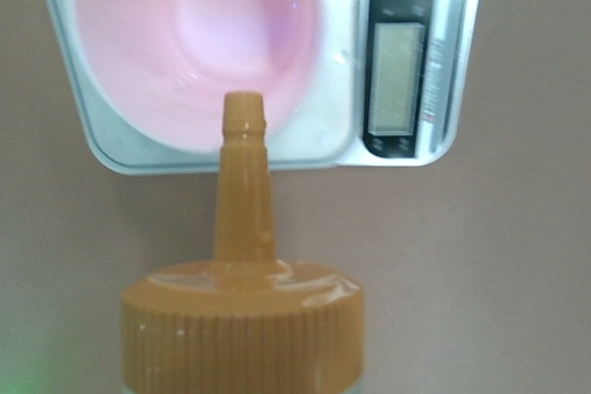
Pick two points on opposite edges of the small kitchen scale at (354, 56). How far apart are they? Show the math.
Real size ≈ 19.9 cm
Opposite edges: (69, 73), (465, 73)
Size in the image = 465 - 69 = 396 px
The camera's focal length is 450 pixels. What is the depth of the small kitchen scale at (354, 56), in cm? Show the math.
Distance from the camera = focal length · real size / size in the image = 450 · 19.9 / 396 = 22.6 cm
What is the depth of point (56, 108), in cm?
27.0
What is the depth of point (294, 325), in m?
0.09
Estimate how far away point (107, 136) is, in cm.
23.8
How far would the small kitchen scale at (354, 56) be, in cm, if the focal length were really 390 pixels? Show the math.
Distance from the camera = focal length · real size / size in the image = 390 · 19.9 / 396 = 19.6 cm
